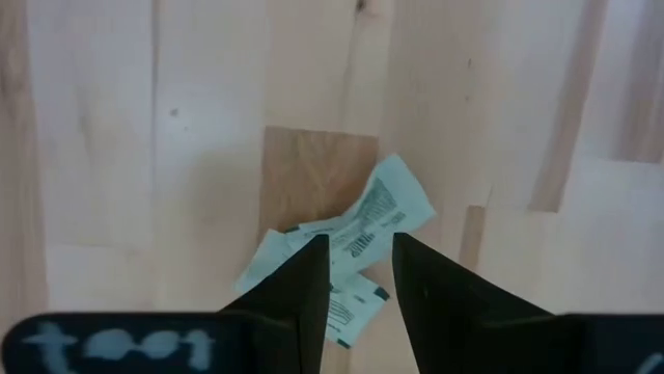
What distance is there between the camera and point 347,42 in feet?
0.437

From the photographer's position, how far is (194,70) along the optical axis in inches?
5.12

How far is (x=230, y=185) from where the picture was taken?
140 millimetres

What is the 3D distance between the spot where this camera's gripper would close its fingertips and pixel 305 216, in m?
0.044

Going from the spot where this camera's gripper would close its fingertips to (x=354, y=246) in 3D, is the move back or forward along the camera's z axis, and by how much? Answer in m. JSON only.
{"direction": "forward", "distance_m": 0.035}

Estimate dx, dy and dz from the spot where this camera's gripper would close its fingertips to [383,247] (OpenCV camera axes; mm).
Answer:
(11, 6, 38)

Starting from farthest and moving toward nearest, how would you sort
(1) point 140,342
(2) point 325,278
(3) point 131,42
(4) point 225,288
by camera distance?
(4) point 225,288 > (3) point 131,42 > (2) point 325,278 > (1) point 140,342

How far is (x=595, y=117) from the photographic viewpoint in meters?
0.149

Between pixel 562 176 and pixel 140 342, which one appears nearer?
pixel 140 342

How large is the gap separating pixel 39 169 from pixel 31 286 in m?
0.051

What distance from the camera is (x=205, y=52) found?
0.129 m

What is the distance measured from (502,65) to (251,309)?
0.139 m

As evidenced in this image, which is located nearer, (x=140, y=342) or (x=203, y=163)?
(x=140, y=342)

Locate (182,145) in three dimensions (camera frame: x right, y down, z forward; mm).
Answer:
(-62, -18, 135)

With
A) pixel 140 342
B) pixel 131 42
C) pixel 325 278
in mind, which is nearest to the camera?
pixel 140 342

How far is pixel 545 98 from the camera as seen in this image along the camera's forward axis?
0.477ft

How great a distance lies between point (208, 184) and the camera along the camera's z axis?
14.0cm

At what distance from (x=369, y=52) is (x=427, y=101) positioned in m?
0.031

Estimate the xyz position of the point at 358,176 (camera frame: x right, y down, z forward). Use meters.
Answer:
(0.010, -0.006, 0.145)

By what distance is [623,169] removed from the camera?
0.512 ft

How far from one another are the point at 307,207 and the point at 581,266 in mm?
139

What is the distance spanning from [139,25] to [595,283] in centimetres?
23.6

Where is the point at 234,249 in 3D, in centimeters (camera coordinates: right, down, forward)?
(-4.3, 2.6, 14.6)

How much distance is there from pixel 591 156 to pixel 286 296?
0.159 metres

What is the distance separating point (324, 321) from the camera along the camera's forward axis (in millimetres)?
86

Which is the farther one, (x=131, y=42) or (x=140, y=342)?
(x=131, y=42)

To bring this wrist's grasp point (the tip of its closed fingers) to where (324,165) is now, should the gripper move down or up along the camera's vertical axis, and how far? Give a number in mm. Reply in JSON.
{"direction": "up", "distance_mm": 29}
